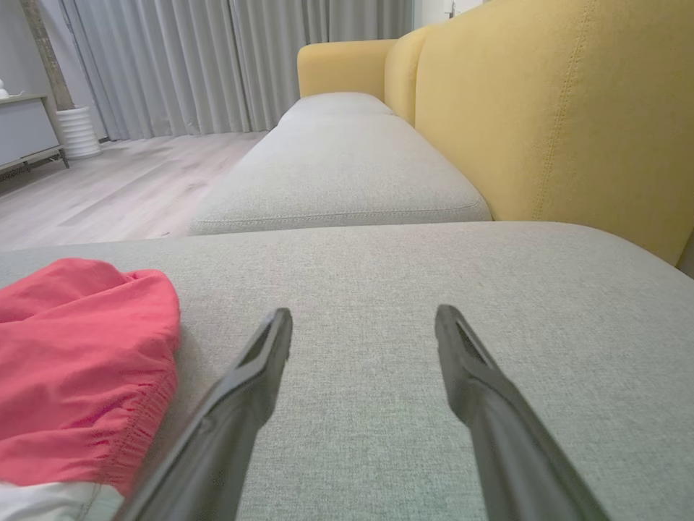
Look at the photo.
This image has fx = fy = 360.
camera range to the spot at pixel (171, 153) = 2.9 m
lens-to-spot at pixel (416, 90) distance = 1.5 m
distance camera to the spot at pixel (118, 247) = 0.4 m
farther item, the spot at pixel (290, 448) vs the spot at pixel (7, 133) = The spot at pixel (7, 133)
more distant: the spot at pixel (59, 236) or the spot at pixel (290, 180) = The spot at pixel (59, 236)
distance from the spot at pixel (290, 448) to the spot at pixel (171, 153) = 3.1 m
distance from the spot at pixel (7, 133) to the spot at pixel (290, 180) = 2.5 m
est. distance the spot at pixel (59, 236) to the spot at pixel (118, 247) = 1.4 m
